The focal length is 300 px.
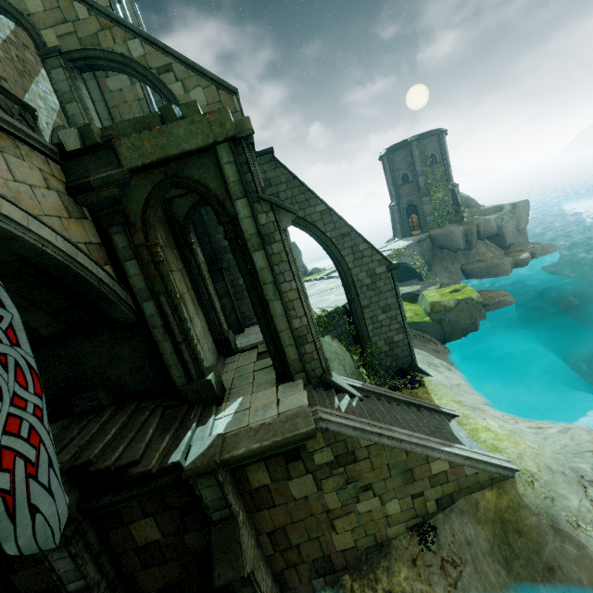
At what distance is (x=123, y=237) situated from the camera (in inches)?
314

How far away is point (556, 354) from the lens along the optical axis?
64.4 feet

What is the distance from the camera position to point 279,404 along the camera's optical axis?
26.5 ft

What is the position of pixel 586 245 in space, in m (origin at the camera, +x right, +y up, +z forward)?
(48.31, 8.58, 49.47)

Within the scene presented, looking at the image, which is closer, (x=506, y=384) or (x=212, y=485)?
(x=212, y=485)

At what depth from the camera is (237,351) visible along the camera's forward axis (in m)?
13.1

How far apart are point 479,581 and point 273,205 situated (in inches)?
421

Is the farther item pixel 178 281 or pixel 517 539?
pixel 178 281

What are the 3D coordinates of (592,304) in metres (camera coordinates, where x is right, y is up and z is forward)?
(28.99, -0.77, 29.03)

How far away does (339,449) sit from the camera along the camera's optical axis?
7.34 m

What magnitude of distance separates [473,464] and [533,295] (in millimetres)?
26393

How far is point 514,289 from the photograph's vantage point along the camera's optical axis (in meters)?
28.0

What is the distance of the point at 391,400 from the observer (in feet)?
33.4

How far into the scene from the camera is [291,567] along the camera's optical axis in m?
7.84

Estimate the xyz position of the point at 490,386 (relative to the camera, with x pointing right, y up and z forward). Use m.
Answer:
(9.22, -4.29, 14.08)

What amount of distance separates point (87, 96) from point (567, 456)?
2032 centimetres

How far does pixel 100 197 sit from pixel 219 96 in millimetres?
6525

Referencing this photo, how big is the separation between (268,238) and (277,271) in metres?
0.98

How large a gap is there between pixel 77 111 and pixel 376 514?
1622 centimetres

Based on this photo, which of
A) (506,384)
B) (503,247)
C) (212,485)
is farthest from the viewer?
(503,247)

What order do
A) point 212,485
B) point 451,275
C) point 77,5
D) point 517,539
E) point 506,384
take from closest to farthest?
point 212,485, point 517,539, point 77,5, point 506,384, point 451,275

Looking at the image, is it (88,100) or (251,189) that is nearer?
(251,189)

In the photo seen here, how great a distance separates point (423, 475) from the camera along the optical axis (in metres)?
7.72
